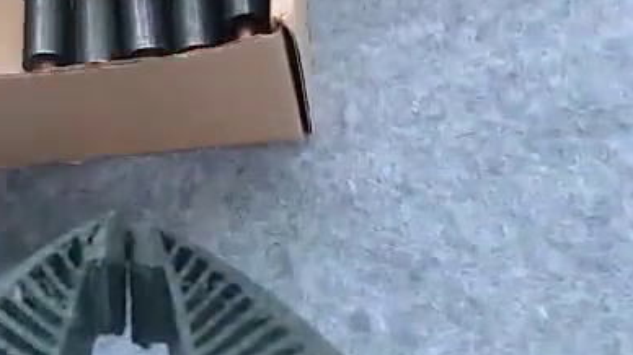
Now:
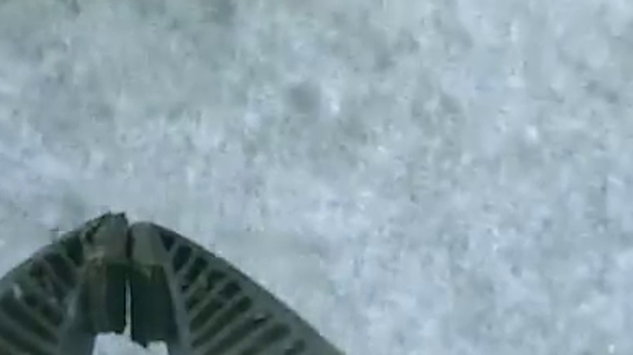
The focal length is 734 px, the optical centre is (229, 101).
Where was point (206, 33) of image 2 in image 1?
[277, 285]
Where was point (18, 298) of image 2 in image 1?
on the gripper
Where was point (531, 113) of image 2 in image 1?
[538, 293]
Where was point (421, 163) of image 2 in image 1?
[462, 353]
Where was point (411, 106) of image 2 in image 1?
[443, 308]
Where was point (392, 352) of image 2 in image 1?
out of view
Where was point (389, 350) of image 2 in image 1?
out of view
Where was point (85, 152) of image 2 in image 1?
out of view
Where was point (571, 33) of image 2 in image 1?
[553, 222]
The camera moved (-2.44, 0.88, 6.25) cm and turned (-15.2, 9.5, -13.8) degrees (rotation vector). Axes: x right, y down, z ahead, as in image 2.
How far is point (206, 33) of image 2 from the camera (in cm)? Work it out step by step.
Match in image 1: (277, 285)
Lens distortion: small
Corrected for the turn = (277, 285) rotated by (15.2, -9.5, 13.8) degrees = (135, 80)
Parallax in x = 135 - 206 = -71 px
Pixels from centre = 135 - 229 = -94 px
Depth = (focal length * move right - pixels from centre * move ahead) / parallax = (734 * (-2.44) - (-94) * 6.25) / (-71) = (-1790.96 - (-587.5)) / (-71) = -1203.46 / (-71) = 17.0 cm
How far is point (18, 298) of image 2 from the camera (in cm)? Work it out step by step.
Match in image 1: it moves with the camera, so can't triangulate
Estimated depth ≈ 10.3 cm
